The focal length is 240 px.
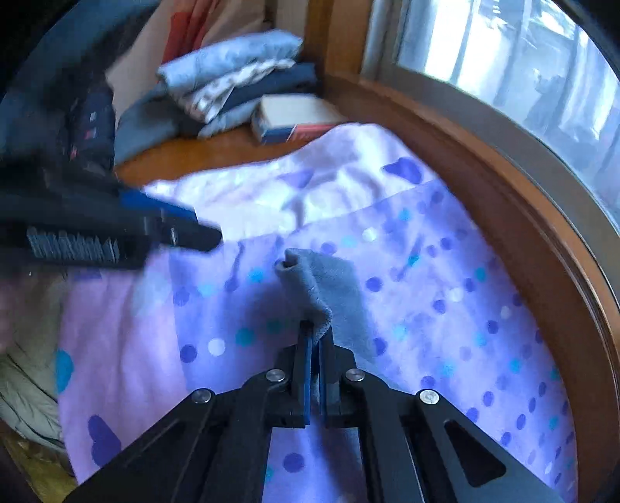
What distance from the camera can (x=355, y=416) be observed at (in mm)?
66

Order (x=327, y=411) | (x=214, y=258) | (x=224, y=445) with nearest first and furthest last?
(x=224, y=445) < (x=327, y=411) < (x=214, y=258)

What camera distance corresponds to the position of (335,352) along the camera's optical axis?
0.316 ft

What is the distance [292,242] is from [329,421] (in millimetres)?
151

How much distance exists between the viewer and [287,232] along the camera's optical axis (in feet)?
0.670

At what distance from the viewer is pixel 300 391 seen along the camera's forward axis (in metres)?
0.074

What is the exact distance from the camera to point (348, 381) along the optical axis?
0.076 metres

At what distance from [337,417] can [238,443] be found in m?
0.034

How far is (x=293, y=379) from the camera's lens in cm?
7.9

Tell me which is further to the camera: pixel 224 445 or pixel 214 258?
pixel 214 258

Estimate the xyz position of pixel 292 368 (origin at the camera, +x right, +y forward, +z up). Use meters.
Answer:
(-0.006, 0.086, -0.042)

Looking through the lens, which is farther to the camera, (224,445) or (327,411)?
(327,411)

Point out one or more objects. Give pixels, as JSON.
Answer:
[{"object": "book", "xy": [295, 120]}, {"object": "grey garment", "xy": [322, 286]}, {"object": "bedsheet", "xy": [446, 271]}]

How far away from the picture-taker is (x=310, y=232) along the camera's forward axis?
207 millimetres

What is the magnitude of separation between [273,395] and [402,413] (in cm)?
4.5

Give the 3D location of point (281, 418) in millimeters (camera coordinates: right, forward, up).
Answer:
(-9, 66, -53)

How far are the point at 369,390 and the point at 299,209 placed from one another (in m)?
0.177

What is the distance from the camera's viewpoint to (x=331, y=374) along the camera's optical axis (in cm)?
8.2
